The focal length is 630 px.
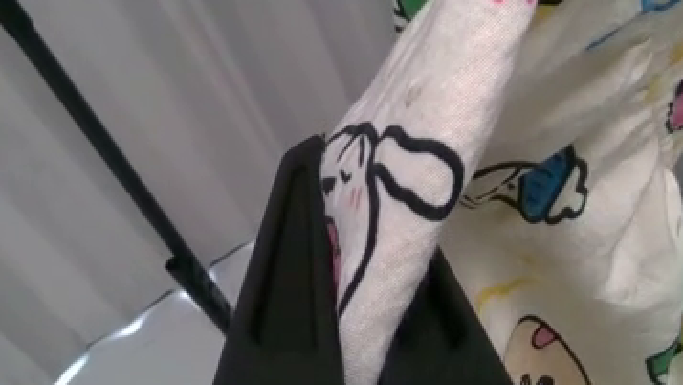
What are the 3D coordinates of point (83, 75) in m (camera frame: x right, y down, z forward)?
(-0.553, -0.249, 1.280)

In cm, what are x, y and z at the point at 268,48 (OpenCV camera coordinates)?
(-17.8, -34.6, 148.7)

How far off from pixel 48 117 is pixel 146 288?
1.906ft

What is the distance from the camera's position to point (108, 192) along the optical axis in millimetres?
1450

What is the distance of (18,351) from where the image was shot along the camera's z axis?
1.531 meters

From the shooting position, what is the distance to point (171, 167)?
151.8 cm

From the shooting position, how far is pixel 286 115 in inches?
63.32

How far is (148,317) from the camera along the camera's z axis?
171.7 cm

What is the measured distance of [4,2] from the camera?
1.564 feet

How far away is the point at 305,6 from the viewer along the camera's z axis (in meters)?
1.479

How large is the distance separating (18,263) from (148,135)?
444 millimetres

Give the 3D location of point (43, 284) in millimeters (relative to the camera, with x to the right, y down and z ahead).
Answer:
(-748, 231, 1502)

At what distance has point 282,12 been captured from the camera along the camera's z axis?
4.781 feet

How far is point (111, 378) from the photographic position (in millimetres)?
1624
